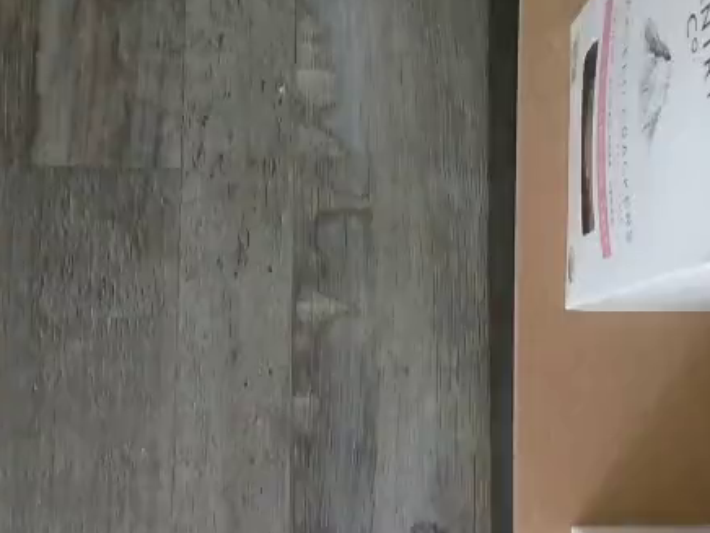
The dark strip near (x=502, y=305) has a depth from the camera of 47.4 cm.
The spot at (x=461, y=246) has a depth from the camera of 47.5 cm.
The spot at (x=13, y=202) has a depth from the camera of 46.9 cm.
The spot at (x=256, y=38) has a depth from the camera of 48.2 cm.
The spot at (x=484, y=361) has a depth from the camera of 47.1 cm.
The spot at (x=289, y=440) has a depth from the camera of 46.3 cm.
